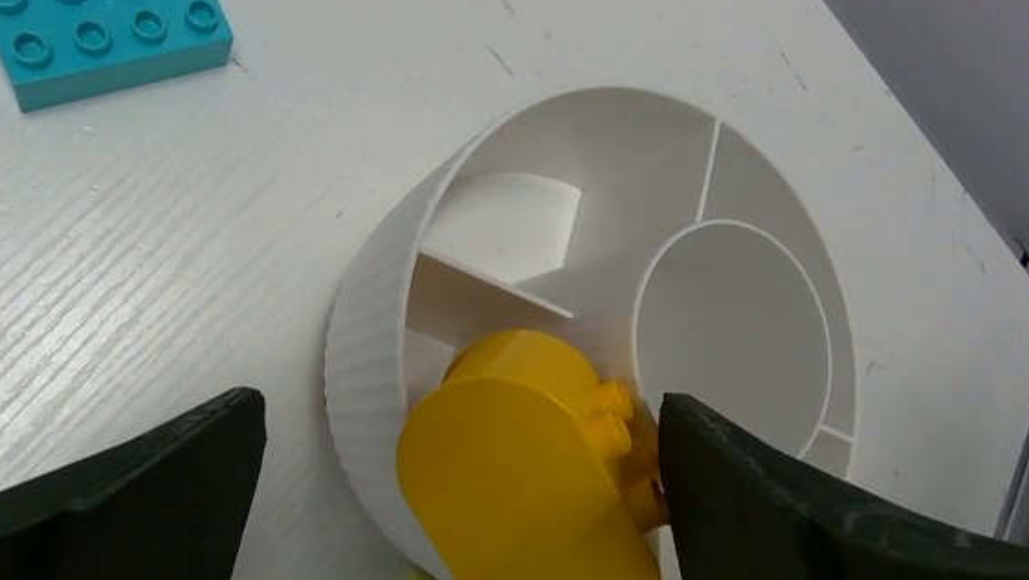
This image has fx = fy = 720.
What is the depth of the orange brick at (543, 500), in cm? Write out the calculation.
Physical span ≈ 4.7 cm
Endpoints: (442, 562), (648, 438)
Span in pixels = √((648 - 442)² + (562 - 438)²) = 240 px
Distance = focal length × physical span / span in pixels = 720 × 4.7 / 240 = 14.1 cm
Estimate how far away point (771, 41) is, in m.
0.365
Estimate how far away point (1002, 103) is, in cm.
43.0
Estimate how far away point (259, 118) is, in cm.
24.3
